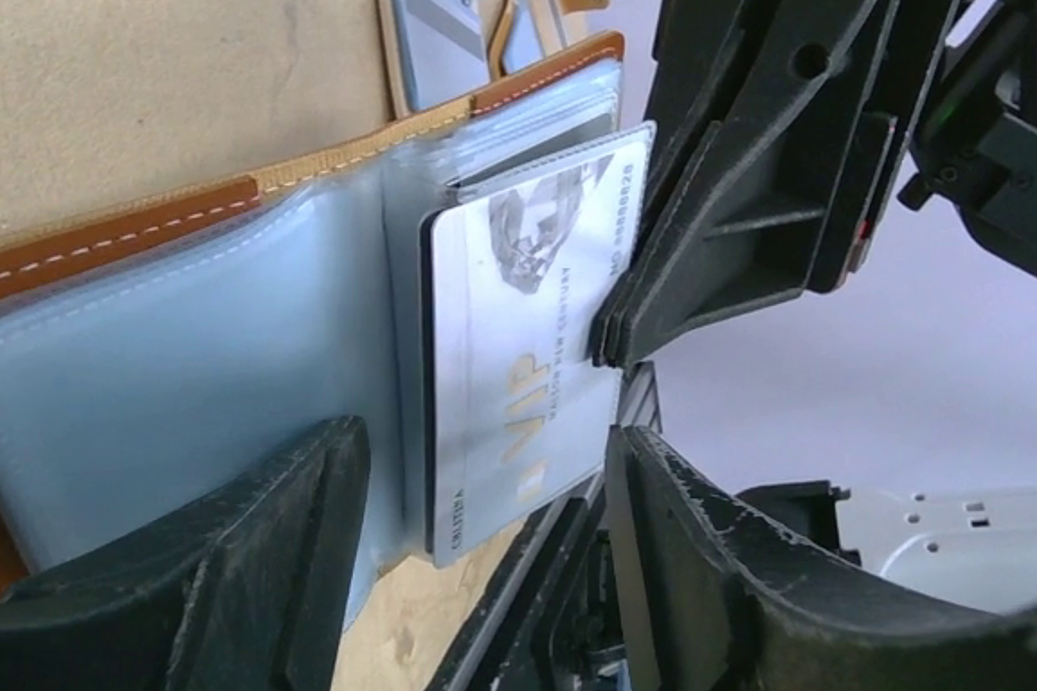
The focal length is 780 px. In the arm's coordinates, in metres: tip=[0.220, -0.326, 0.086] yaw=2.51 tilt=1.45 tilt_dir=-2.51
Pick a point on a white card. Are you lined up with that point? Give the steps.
White card: pixel (532, 245)
Going straight down, the gripper lands at: (466, 439)
Gap right in the image ≈ -0.019 m (measured parallel to the ground, though from here the point appears right of the landing spot)
Gap up in the image ≈ 0.029 m
Image right, in the arm's axes = (cos(yaw), sin(yaw)) = (cos(2.51), sin(2.51)) = (-0.807, 0.590)
Image up, in the arm's axes = (-sin(yaw), cos(yaw)) = (-0.590, -0.807)
Move = gap right × image right + gap up × image up = -0.019 × (-0.807, 0.590) + 0.029 × (-0.590, -0.807) = (-0.002, -0.035) m
Goal = tip + move = (0.220, -0.326) + (-0.002, -0.035) = (0.218, -0.361) m
Distance to move = √((-0.002)² + (-0.035)²) = 0.035 m
Lined up (within 0.02 m)? 0.035 ≥ 0.02, so no
